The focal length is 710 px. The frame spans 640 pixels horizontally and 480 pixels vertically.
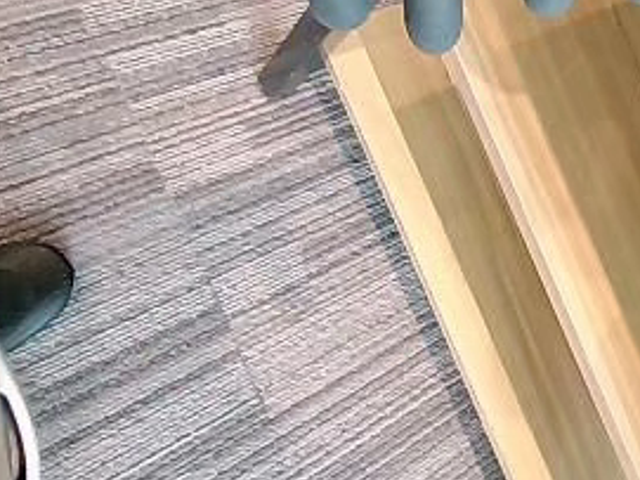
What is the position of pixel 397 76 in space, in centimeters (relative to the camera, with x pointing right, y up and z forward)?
(5.6, 11.9, 51.0)

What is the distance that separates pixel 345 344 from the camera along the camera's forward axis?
609 millimetres

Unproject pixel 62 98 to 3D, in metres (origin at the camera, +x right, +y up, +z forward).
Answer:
(-0.183, 0.106, 0.556)

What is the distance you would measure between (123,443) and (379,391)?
0.627ft

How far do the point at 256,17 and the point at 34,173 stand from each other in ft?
0.665

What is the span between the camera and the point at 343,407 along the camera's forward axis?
606 mm

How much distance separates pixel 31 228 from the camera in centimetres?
55.0

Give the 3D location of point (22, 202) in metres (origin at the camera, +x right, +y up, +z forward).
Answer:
(-0.202, 0.030, 0.548)

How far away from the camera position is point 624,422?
14.06 inches

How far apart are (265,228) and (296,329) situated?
0.278 ft

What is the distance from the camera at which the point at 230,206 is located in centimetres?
58.7

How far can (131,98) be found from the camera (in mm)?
568

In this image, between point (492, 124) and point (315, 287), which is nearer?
point (492, 124)

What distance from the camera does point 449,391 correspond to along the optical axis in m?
0.635

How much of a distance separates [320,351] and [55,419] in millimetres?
186

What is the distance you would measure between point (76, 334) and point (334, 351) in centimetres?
18.8

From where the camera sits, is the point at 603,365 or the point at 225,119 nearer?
the point at 603,365

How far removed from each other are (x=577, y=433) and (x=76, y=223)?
39.9 cm

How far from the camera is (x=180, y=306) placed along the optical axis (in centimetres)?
57.5

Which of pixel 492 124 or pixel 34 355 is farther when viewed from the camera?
pixel 34 355

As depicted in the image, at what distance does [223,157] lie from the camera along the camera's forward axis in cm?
58.6
